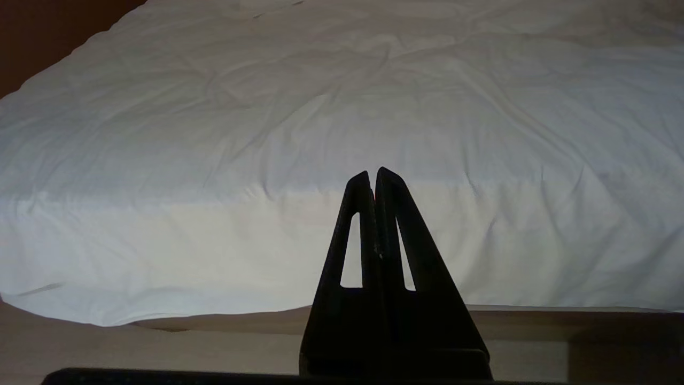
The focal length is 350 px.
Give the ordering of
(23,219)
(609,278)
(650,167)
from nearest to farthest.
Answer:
(650,167)
(609,278)
(23,219)

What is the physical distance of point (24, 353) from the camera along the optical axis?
90.4cm

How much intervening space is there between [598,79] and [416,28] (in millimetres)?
309

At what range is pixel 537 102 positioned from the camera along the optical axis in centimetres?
39.9

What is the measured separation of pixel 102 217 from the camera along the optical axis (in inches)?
17.96

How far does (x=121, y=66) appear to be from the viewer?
697 mm

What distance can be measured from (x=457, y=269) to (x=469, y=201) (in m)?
0.09

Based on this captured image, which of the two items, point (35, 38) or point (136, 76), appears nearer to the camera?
point (136, 76)

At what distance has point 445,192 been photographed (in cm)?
37.7

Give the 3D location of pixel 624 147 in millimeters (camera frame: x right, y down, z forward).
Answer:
(285, -50, 347)

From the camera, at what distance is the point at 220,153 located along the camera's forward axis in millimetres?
434

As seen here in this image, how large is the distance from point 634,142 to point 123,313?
0.75 metres

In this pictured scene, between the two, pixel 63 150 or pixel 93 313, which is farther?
pixel 93 313

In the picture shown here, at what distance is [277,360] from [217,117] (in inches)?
21.89

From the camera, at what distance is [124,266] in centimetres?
51.7

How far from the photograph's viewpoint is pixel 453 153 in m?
0.38

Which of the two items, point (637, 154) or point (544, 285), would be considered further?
point (544, 285)

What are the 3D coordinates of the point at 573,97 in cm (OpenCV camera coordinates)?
(26.4, -11.4, 39.4)

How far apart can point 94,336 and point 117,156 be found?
68.8 cm

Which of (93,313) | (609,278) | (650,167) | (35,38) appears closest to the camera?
(650,167)

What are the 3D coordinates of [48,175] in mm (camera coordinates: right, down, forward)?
(-405, -31, 478)

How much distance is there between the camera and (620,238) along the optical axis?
0.37m

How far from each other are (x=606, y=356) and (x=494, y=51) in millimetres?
619
